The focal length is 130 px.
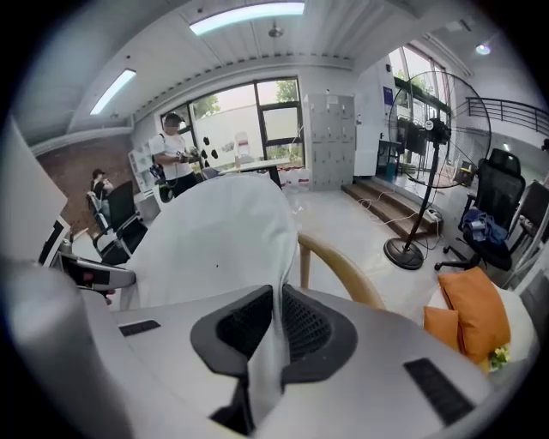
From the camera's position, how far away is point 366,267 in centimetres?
103.9

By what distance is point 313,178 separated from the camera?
288.8 cm

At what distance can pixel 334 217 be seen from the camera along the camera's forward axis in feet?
6.177

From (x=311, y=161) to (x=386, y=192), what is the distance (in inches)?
64.94

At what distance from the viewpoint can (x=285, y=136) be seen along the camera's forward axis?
3105 mm

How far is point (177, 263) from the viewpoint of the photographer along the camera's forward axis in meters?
0.151

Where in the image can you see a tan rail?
(338, 265)

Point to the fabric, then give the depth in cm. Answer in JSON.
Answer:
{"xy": [219, 236], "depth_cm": 15.9}

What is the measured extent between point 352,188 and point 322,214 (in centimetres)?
134.2

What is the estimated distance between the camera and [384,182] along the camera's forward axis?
2381 mm

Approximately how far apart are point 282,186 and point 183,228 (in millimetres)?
2983

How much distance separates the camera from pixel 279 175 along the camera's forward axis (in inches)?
114.22

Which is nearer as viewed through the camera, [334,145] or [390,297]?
[390,297]

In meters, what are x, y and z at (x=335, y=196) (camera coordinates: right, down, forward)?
(1.163, -0.497, 2.599)

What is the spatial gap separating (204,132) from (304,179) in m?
2.992

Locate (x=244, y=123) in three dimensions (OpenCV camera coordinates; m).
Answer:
(-0.909, -2.508, 2.845)

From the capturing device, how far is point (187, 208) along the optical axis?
0.164m

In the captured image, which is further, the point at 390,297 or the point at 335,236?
the point at 335,236

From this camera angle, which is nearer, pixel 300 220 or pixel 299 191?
pixel 300 220
